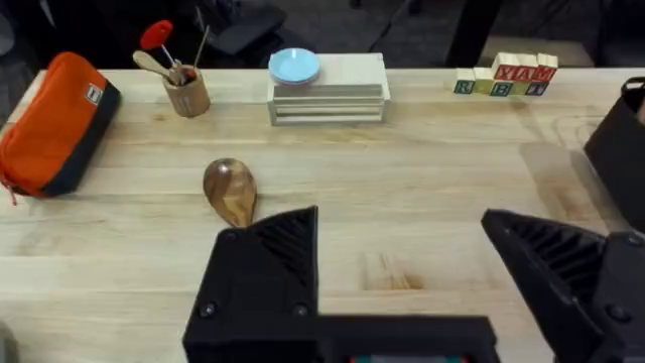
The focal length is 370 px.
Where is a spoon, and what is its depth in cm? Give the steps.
Location: (229, 185)
Endpoints: (211, 203), (254, 182)
Size in the image = √((254 − 211)² + (203 − 182)²) = 48 px
Physical size ≈ 6.3 cm
Depth = focal length × physical size / size in the image = 370 × 6.3 / 48 = 48.6 cm
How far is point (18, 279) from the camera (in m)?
0.442
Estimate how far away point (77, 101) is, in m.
0.531
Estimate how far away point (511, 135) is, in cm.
57.4
